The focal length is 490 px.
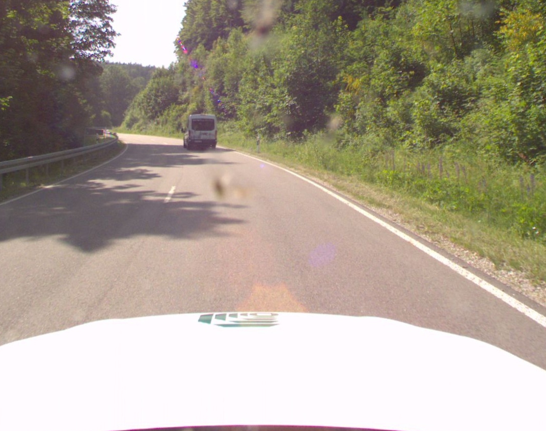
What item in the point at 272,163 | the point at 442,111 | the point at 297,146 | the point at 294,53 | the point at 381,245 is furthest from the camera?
the point at 294,53

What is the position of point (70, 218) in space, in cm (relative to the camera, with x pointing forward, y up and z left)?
(855, -4, 360)

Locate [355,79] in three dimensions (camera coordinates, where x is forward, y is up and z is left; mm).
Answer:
(28011, 7738, -4689)

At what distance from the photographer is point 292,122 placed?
113ft

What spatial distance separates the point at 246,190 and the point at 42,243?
6043mm

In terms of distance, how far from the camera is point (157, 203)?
10.1 meters

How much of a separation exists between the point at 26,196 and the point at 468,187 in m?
10.3

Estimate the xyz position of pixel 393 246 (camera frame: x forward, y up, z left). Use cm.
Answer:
(663, -35, -151)

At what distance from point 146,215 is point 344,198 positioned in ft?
14.1

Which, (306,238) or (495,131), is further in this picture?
(495,131)

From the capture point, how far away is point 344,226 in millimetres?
7866

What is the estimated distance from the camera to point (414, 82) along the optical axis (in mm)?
22979

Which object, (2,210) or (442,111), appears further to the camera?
(442,111)

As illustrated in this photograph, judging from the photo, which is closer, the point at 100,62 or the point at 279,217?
the point at 279,217

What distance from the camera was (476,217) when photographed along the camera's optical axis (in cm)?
1002

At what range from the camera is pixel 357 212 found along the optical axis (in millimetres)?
9004

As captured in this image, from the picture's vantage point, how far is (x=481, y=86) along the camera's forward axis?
1772cm

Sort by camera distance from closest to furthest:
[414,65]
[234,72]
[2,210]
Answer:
[2,210] < [414,65] < [234,72]

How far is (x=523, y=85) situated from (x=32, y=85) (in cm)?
2077

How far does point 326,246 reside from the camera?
6644mm

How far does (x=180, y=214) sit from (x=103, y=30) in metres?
46.6

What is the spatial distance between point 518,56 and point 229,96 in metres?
47.4

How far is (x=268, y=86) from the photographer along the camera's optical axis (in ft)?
129
